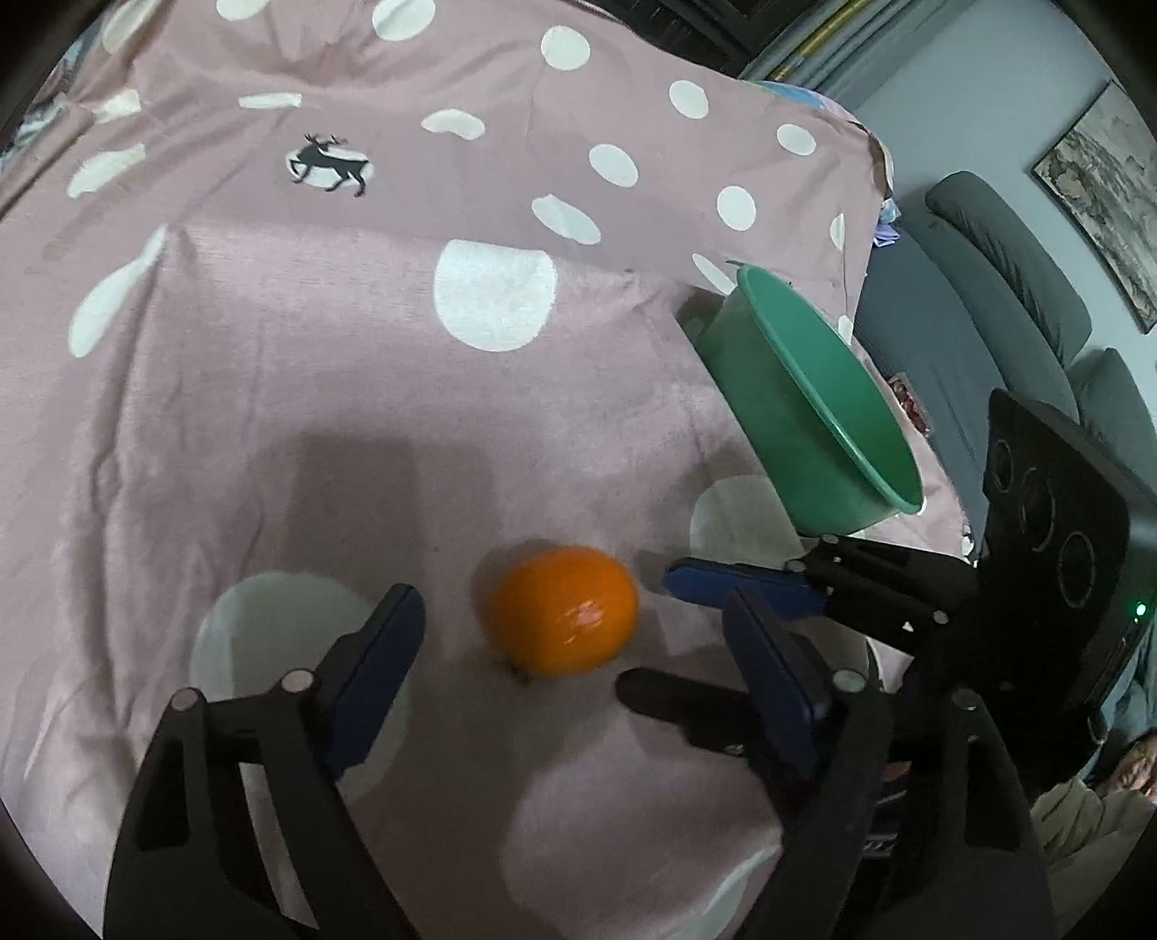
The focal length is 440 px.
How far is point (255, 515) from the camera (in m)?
0.111
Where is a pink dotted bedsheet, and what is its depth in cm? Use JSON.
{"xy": [288, 404], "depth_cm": 13.5}
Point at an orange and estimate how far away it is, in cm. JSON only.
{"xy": [562, 609], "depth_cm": 11.7}
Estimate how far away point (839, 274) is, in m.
0.586
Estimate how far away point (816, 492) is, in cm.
21.8
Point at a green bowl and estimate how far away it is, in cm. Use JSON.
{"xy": [809, 404], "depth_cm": 19.5}
